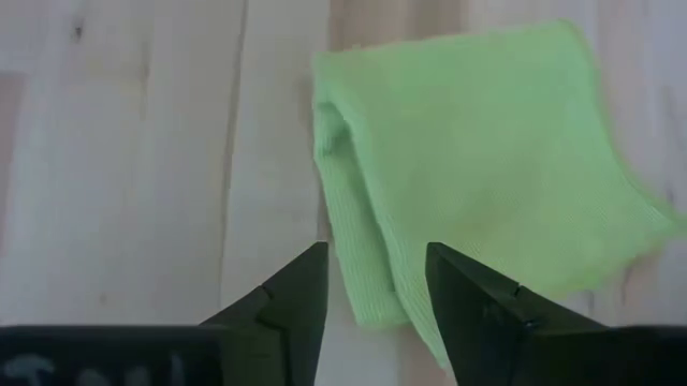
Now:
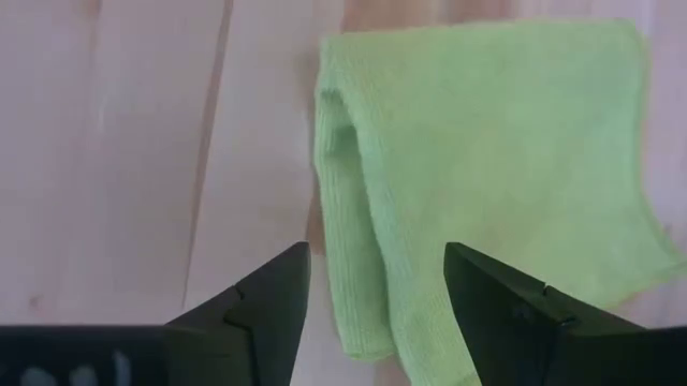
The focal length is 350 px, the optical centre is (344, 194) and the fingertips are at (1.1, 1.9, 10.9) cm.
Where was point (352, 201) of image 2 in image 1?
[351, 190]
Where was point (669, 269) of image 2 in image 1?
[667, 229]
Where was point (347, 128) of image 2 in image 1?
[341, 130]
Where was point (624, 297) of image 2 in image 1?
[626, 261]
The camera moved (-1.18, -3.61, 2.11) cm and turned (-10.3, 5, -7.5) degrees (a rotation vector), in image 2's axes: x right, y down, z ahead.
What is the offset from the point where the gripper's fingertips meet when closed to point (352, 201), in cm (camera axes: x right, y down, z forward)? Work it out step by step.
Same point in image 1: (351, 190)
Lens distortion: small
Without the rotation = (351, 190) rotated by (10.3, -5, 7.5) degrees = (325, 125)
Parallax in y = 125 - 201 = -76 px
Pixels from centre = 125 - 194 = -69 px
Depth = (focal length · move down - pixels from centre · move ahead) / parallax = (350 · (-3.61) - (-69) · 2.11) / (-76) = (-1263.5 - (-145.59)) / (-76) = -1117.91 / (-76) = 14.7 cm
Right of the camera = (x - centre x) · depth / focal length = (352 - 344) · 14.7 / 350 = 0.3 cm
Down from the camera = (y - centre y) · depth / focal length = (201 - 194) · 14.7 / 350 = 0.3 cm
Offset = (right, down, depth) - fingertips = (0.3, 0.3, 14.7) - (1.1, 1.9, 10.9) = (-0.8, -1.6, 3.8) cm
Is that point where the fingertips would close? no
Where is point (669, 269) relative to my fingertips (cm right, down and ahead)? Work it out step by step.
Same point in image 1: (667, 229)
Lens distortion: small
Without the rotation = (667, 229) rotated by (10.3, -5, 7.5) degrees = (609, 202)
Parallax in y = 202 - 269 = -67 px
Pixels from centre = 202 - 194 = 8 px
Depth = (focal length · move down - pixels from centre · move ahead) / parallax = (350 · (-3.61) - 8 · 2.11) / (-67) = (-1263.5 - 16.88) / (-67) = -1280.38 / (-67) = 19.1 cm
Right of the camera ≈ 17.9 cm
Down from the camera ≈ 4.2 cm
Offset = (right, down, depth) - fingertips = (17.9, 4.2, 19.1) - (1.1, 1.9, 10.9) = (16.8, 2.3, 8.2) cm
Is that point where the fingertips would close? no
